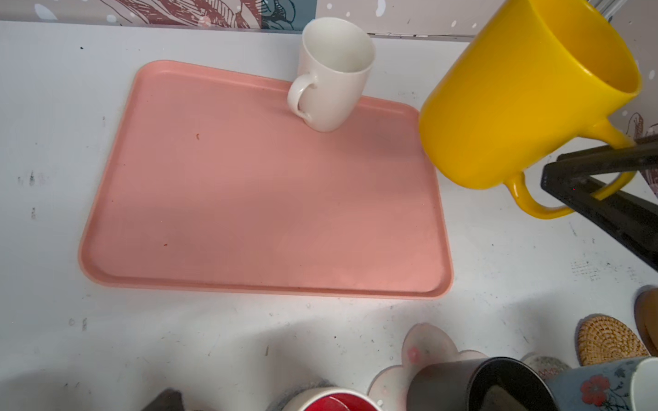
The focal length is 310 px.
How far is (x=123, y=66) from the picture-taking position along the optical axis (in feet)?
1.30

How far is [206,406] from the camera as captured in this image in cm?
25.7

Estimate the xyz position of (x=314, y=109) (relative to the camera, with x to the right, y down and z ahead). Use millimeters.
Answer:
(-16, -104, 375)

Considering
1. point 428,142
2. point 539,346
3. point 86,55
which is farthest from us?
point 86,55

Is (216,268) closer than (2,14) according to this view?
Yes

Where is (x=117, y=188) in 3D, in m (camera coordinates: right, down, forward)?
(-0.218, -0.015, 0.323)

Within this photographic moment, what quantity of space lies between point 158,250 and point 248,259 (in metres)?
0.09

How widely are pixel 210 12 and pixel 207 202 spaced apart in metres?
0.30

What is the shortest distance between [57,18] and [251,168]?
13.41 inches

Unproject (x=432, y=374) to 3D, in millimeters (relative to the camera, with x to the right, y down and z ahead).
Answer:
(95, 145, 274)

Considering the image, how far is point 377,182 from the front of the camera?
15.80 inches

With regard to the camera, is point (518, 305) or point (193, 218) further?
point (518, 305)

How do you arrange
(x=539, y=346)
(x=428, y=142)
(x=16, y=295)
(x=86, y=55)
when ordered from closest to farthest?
(x=428, y=142) < (x=16, y=295) < (x=539, y=346) < (x=86, y=55)

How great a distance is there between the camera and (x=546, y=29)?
14.6 centimetres

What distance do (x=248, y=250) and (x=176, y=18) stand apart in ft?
1.19

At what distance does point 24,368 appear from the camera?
0.24 meters

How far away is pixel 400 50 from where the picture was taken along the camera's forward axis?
0.54 m

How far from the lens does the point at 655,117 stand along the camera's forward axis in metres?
0.57

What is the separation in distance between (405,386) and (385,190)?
212 millimetres

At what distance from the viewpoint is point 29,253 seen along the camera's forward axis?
28.1cm

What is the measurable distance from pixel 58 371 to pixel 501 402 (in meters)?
0.32

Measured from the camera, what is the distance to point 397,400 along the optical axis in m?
0.29

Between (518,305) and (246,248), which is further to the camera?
(518,305)
